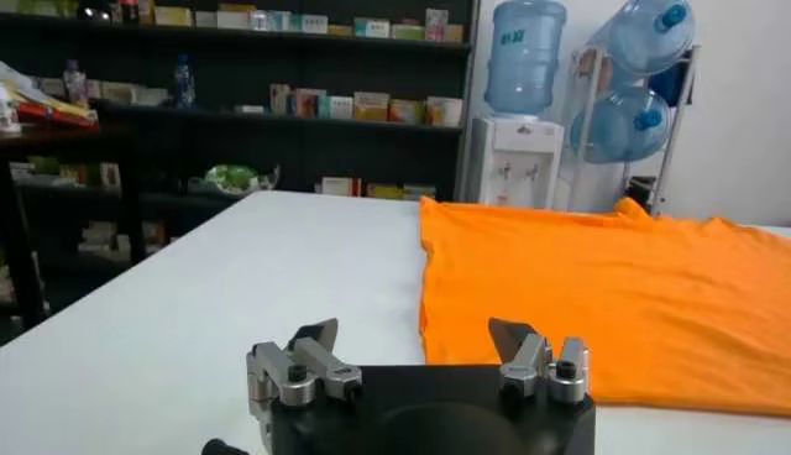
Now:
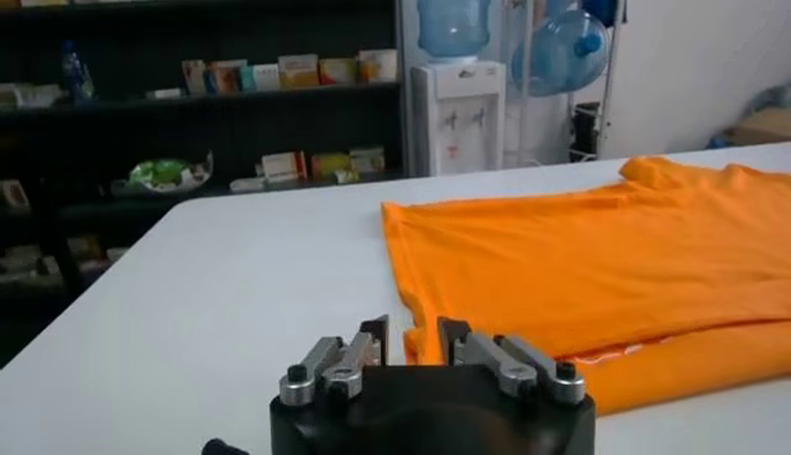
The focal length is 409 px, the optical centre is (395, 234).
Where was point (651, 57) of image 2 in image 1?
[716, 142]
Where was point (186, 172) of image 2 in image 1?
[254, 180]
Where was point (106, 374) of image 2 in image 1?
[189, 293]
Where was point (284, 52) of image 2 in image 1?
[361, 88]
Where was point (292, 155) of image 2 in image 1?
[350, 180]
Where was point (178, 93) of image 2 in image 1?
[262, 110]
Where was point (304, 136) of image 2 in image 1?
[364, 166]
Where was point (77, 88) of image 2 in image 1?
[181, 94]
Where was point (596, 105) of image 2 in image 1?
[652, 180]
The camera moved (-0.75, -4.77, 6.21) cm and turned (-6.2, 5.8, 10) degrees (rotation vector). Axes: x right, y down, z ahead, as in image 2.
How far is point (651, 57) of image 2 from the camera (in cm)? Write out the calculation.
Match in image 1: (716, 142)
Lens distortion: small
Without the rotation = (716, 142) rotated by (6.2, -5.8, -10) degrees = (641, 53)
Shift in x = 641 − 651 = -10 px
Pixels from centre = 641 − 395 = 246 px
Depth = (focal length × move right − pixels from centre × move ahead) ÷ shift = (409 × (-0.75) − 246 × 6.21) ÷ (-10) = (-306.75 − 1527.66) ÷ (-10) = -1834.41 ÷ (-10) = 183.4 cm
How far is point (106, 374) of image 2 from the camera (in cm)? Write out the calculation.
Match in image 1: (189, 293)
Lens distortion: small
Without the rotation = (189, 293) rotated by (6.2, -5.8, -10) degrees = (148, 291)
Shift in y = 291 − 374 = -83 px
Pixels from centre = 291 − 234 = 57 px
Depth = (focal length × move down − pixels from centre × move ahead) ÷ shift = (409 × (-4.77) − 57 × 6.21) ÷ (-83) = (-1950.93 − 353.97) ÷ (-83) = -2304.9 ÷ (-83) = 27.8 cm
